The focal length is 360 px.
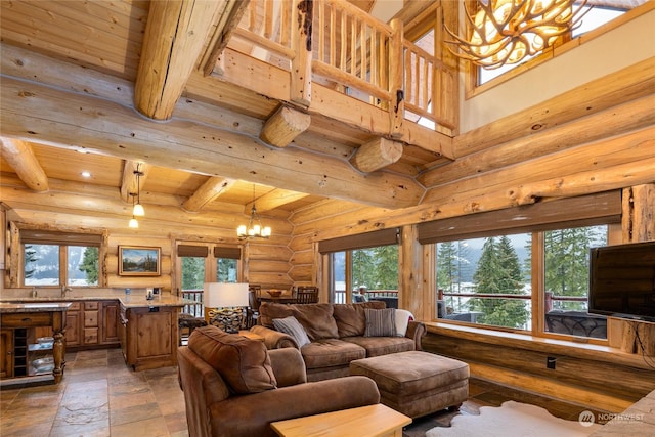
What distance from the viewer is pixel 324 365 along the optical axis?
3832 mm

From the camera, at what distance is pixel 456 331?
4438 mm

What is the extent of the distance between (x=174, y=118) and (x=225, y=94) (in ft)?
1.68

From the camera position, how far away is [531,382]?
3809mm

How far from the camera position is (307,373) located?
378 centimetres

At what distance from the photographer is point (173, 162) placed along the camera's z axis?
333 cm

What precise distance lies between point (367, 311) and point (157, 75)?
3646 millimetres

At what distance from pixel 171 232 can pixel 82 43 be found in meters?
5.20

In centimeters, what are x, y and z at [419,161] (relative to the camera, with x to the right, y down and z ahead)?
(128, -80, 497)

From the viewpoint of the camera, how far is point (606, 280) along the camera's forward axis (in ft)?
9.94

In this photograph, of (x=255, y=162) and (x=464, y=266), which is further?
(x=464, y=266)

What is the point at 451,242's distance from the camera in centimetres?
502

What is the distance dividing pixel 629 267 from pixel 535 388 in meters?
1.68

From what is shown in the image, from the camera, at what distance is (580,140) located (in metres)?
3.57

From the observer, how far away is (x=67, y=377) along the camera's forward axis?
443 cm

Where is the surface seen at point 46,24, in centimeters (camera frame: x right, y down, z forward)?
(-186, -129, 236)

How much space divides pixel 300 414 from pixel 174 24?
2.21 m

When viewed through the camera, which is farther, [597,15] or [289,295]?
[289,295]

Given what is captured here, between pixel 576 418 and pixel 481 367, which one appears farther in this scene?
pixel 481 367

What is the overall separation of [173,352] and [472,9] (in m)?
6.08

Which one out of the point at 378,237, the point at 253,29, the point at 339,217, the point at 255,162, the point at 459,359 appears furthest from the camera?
the point at 339,217

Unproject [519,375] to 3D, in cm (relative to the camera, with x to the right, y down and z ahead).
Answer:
(211, 172, 392)

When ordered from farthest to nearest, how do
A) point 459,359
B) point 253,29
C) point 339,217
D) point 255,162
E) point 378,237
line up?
point 339,217
point 378,237
point 459,359
point 255,162
point 253,29
